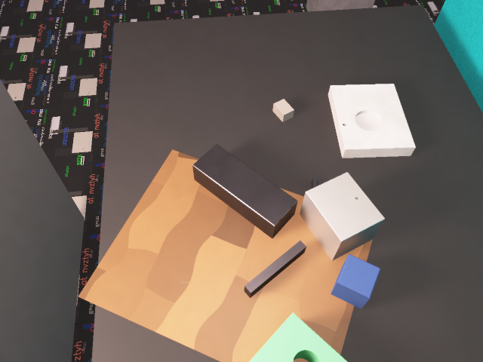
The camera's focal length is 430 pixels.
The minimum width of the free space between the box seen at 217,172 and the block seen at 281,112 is 13.6 cm.
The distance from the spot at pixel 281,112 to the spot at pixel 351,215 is 24.5 cm.
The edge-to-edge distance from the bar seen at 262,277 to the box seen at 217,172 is 3.3 cm.
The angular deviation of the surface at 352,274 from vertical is 90°.
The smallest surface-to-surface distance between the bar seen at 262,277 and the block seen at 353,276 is 5.6 cm.
